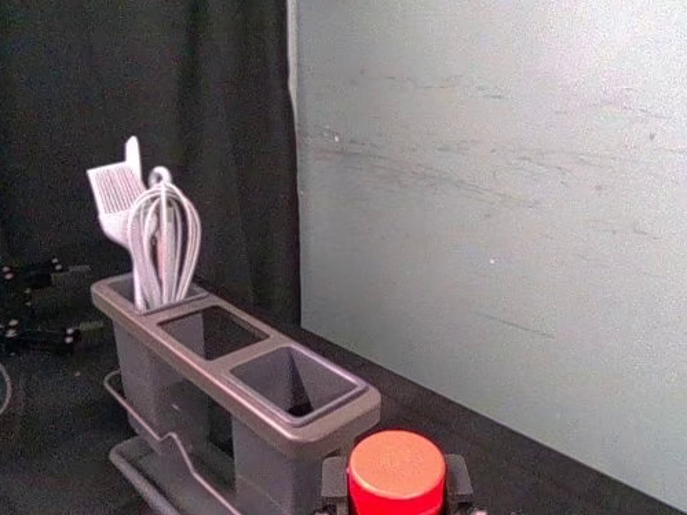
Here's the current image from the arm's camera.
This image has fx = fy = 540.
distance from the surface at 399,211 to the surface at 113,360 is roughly 50 centimeters
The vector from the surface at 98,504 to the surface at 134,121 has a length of 66 centimeters.
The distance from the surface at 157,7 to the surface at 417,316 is 65 centimeters.
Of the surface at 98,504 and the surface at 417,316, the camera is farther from the surface at 417,316.
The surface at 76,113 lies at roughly 85 centimeters from the camera.
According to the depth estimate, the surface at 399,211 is 90 centimeters from the camera.
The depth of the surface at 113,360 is 59 centimeters.
